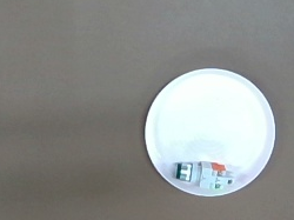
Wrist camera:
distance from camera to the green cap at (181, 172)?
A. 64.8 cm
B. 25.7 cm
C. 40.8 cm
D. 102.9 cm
A
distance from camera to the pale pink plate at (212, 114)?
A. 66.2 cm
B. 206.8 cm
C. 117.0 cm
A
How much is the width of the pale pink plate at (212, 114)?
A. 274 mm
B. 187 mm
B
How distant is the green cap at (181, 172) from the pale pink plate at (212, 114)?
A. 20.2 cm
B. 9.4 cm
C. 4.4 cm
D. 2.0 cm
B
